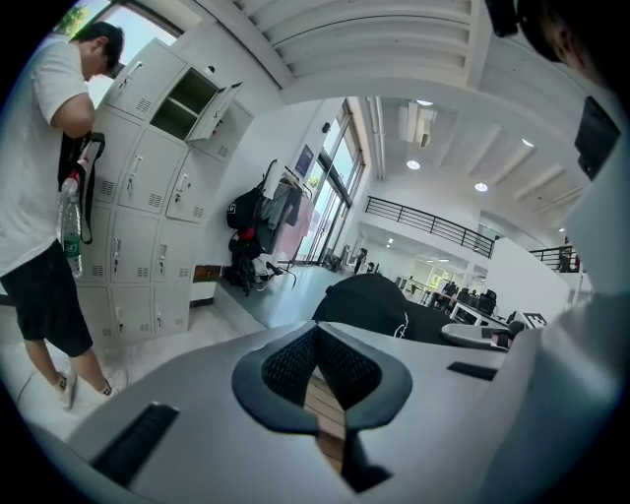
**Question:** nearer the camera? the spot at pixel (340, 164) or the cap near (368, 302)
Format: JSON
**Answer:** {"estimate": "cap near (368, 302)"}

**Question:** How far does the spot at pixel (361, 230) lie from the point of view of this shot in feet? Format: JSON
**Answer:** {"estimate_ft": 23.5}

**Question:** Is the gap between the camera and the spot at pixel (190, 312) smaller than 8.5 ft? Format: JSON
**Answer:** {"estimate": true}

